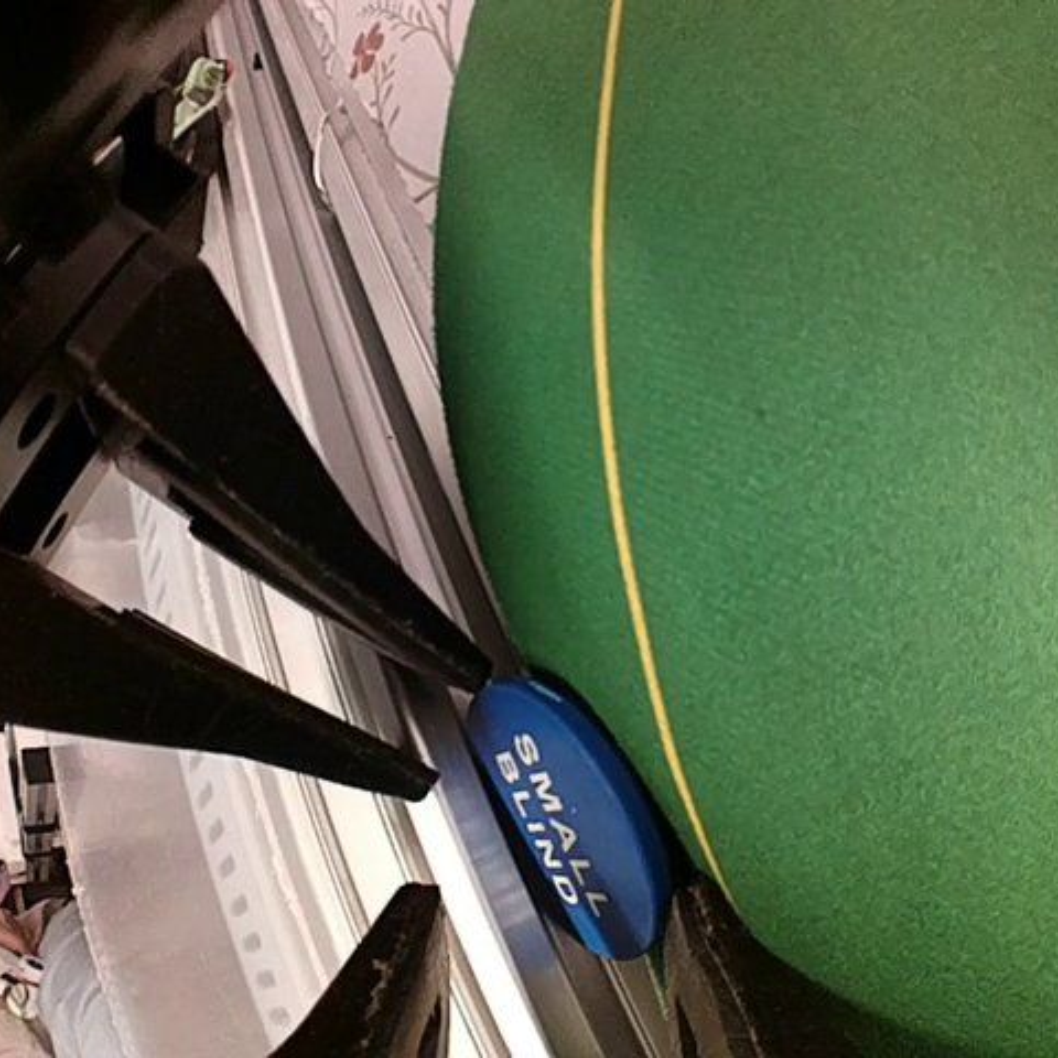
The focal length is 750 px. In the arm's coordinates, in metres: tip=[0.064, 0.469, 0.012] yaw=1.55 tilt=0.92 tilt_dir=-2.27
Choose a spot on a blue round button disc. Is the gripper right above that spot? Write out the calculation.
Blue round button disc: at (576, 803)
Where the gripper would land: (584, 897)
Gap right in the image ≈ 0.002 m
Gap up in the image ≈ 0.016 m
Image right, in the arm's axes = (cos(yaw), sin(yaw)) = (cos(1.55), sin(1.55)) = (0.021, 1.000)
Image up, in the arm's axes = (-sin(yaw), cos(yaw)) = (-1.000, 0.021)
Move = gap right * image right + gap up * image up = 0.002 * (0.021, 1.000) + 0.016 * (-1.000, 0.021) = (-0.016, 0.002) m
New position = tip + move = (0.064, 0.469) + (-0.016, 0.002) = (0.048, 0.471) m
Length of the move = sqrt((-0.016)^2 + 0.002^2) = 0.016 m
Lined up (within 0.02 m)? 0.016 < 0.02, so yes
